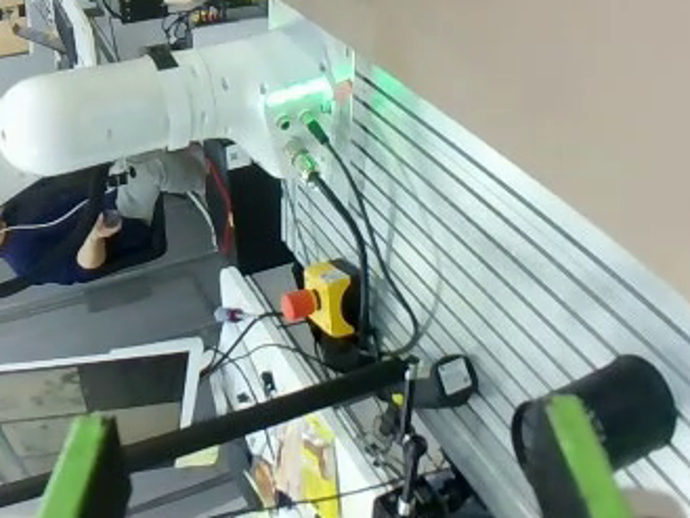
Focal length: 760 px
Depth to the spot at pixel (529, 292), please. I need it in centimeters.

65.3

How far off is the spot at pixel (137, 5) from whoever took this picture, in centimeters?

230.6

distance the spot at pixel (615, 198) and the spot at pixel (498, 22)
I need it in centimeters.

11.2

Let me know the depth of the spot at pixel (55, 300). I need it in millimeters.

4317

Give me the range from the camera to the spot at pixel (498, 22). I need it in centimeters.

37.4

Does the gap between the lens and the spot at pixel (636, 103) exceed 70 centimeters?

no

